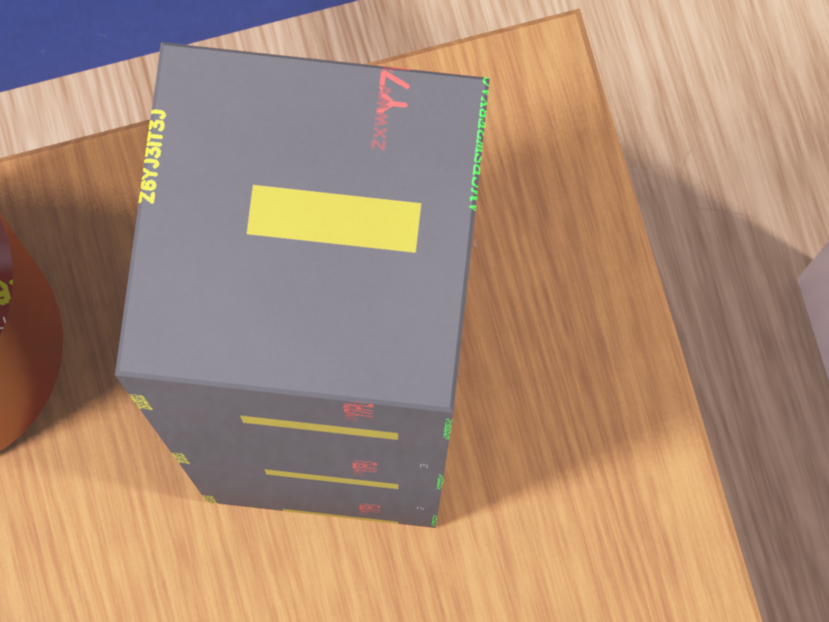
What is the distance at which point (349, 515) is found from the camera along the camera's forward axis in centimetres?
64.3

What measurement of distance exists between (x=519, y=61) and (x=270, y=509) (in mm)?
149

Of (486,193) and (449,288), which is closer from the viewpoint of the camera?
(449,288)

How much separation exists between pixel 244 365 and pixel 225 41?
951 mm

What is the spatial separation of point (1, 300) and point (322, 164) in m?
0.148

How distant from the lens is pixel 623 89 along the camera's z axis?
1368 mm

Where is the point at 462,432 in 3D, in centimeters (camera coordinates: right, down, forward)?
(1.4, 3.5, 65.7)

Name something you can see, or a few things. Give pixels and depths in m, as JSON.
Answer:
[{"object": "box", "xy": [303, 278], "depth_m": 0.443}]

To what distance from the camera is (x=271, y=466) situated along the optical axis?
1.816 ft

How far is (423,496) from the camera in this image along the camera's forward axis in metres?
0.579

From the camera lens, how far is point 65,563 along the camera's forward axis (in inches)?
25.55

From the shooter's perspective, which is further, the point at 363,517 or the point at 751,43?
the point at 751,43

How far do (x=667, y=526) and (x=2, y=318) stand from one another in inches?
7.90

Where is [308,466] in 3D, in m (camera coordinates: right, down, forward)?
(-0.025, 0.036, 0.544)

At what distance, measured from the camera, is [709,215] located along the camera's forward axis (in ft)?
4.441

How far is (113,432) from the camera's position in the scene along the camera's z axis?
65.6 cm

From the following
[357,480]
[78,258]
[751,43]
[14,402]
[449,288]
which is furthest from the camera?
[751,43]

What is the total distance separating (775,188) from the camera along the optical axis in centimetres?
135.7
